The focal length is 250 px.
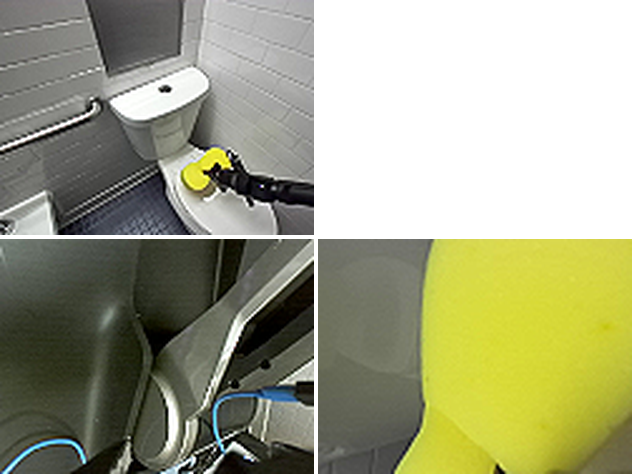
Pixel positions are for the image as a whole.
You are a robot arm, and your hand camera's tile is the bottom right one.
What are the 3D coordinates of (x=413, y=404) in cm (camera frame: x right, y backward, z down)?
(-9.6, -38.1, 7.4)

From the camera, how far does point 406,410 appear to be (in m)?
0.38

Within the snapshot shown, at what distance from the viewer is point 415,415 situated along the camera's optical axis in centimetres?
38.9

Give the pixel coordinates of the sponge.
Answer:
(551,348)

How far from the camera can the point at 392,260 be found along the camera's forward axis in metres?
0.31

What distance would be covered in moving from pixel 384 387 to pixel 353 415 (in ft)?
0.18

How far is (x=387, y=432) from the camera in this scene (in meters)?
0.37

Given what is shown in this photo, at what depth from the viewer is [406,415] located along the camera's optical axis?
1.251ft

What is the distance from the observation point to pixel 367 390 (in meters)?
0.34

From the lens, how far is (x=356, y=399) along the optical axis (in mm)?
330

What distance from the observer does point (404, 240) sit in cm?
31.9

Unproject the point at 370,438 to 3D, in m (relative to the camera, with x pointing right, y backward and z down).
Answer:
(-0.152, -0.359, 0.120)
